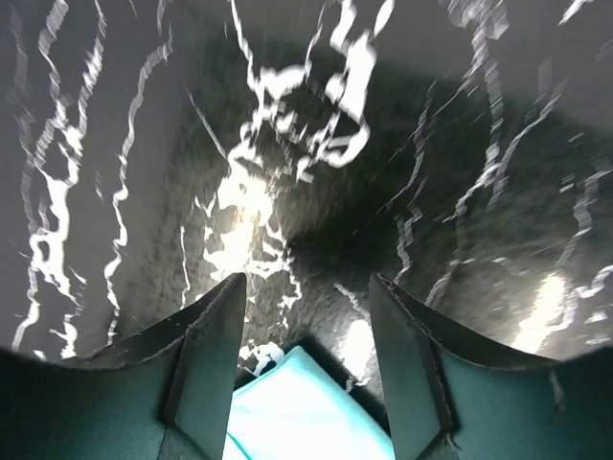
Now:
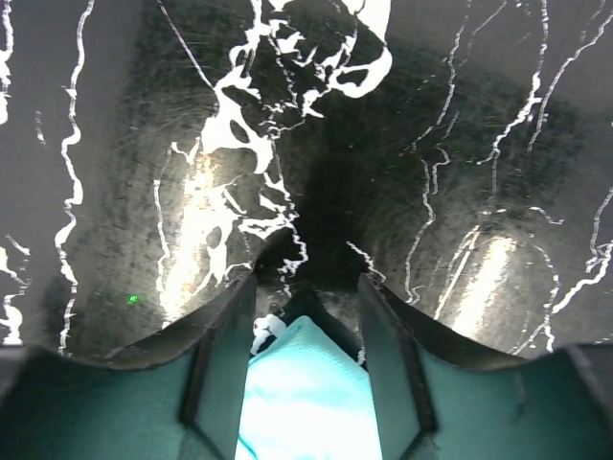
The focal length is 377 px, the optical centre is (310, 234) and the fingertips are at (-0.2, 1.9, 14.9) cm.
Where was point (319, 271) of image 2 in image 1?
[311, 308]
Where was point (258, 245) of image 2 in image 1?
[261, 284]
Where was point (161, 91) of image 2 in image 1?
[188, 160]
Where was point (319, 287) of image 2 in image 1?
[312, 322]
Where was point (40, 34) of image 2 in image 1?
[103, 118]
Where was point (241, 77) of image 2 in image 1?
[248, 149]
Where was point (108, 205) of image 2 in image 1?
[146, 247]
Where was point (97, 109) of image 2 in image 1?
[141, 173]
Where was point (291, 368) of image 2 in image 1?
[288, 389]
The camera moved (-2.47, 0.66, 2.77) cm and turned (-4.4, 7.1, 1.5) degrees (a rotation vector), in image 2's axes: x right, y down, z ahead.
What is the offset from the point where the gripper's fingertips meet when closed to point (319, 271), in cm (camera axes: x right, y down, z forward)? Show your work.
Same point in image 1: (311, 308)
Lens distortion: small
With the camera's turn undone = (311, 308) rotated by (4.4, -7.1, -1.5) degrees = (266, 279)
Disparity in x = 266 - 319 = -53 px
Pixels from centre = 266 - 310 = -44 px
Depth = (focal length * move right - pixels from centre * move ahead) / disparity = (377 * (-2.47) - (-44) * 2.77) / (-53) = (-931.19 - (-121.88)) / (-53) = -809.31 / (-53) = 15.3 cm
Right of the camera = (x - centre x) * depth / focal length = (319 - 310) * 15.3 / 377 = 0.4 cm
Down from the camera = (y - centre y) * depth / focal length = (271 - 234) * 15.3 / 377 = 1.5 cm
From the fingertips = (right, down, depth) - fingertips = (0.4, 1.5, 15.3) - (-0.2, 1.9, 14.9) = (0.6, -0.4, 0.4) cm
Would closing now pinch that exact spot? maybe
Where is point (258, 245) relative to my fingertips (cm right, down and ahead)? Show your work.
Same point in image 1: (261, 284)
Lens distortion: small
With the camera's turn undone = (261, 284) rotated by (4.4, -7.1, -1.5) degrees = (214, 257)
Disparity in x = 214 - 258 = -44 px
Pixels from centre = 214 - 310 = -96 px
Depth = (focal length * move right - pixels from centre * move ahead) / disparity = (377 * (-2.47) - (-96) * 2.77) / (-44) = (-931.19 - (-265.92)) / (-44) = -665.27 / (-44) = 15.1 cm
Right of the camera = (x - centre x) * depth / focal length = (258 - 310) * 15.1 / 377 = -2.1 cm
Down from the camera = (y - centre y) * depth / focal length = (245 - 234) * 15.1 / 377 = 0.4 cm
From the fingertips = (right, down, depth) - fingertips = (-2.1, 0.4, 15.1) - (-0.2, 1.9, 14.9) = (-1.9, -1.5, 0.2) cm
Would closing now pinch that exact spot? maybe
